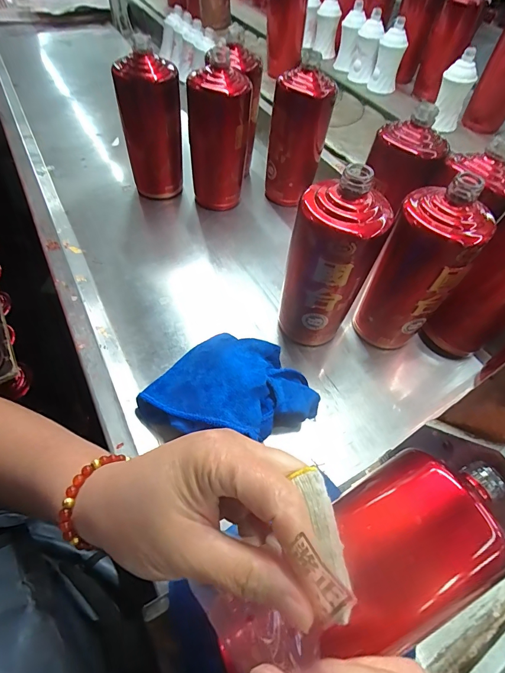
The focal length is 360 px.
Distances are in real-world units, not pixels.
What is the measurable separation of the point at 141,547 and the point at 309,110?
0.515 metres

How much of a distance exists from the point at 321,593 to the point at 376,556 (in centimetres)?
9.0

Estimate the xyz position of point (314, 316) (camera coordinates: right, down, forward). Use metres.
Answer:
(0.065, -0.022, 0.376)

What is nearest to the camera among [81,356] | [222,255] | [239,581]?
[239,581]

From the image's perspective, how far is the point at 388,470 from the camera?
24.1 centimetres

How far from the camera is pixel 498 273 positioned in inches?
14.37

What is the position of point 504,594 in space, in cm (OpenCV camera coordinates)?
(21.0, 21.5, 29.6)

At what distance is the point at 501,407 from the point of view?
229 millimetres

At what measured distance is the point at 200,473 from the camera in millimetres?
165

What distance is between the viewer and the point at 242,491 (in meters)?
0.157

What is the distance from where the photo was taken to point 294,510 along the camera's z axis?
152 millimetres

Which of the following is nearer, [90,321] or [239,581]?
[239,581]

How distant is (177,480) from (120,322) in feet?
0.985

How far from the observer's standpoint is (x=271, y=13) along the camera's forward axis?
27.91 inches

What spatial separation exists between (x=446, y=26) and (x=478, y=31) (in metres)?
0.058

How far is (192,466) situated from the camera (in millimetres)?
166

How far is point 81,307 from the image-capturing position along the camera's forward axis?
421mm

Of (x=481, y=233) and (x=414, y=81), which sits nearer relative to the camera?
(x=481, y=233)

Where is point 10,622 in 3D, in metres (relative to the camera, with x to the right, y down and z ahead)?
(-0.132, 0.156, 0.194)

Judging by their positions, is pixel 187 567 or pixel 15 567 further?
pixel 15 567

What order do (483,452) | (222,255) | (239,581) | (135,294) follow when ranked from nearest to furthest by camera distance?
1. (239,581)
2. (483,452)
3. (135,294)
4. (222,255)

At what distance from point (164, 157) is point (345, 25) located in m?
0.481

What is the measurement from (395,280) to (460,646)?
31.0 centimetres
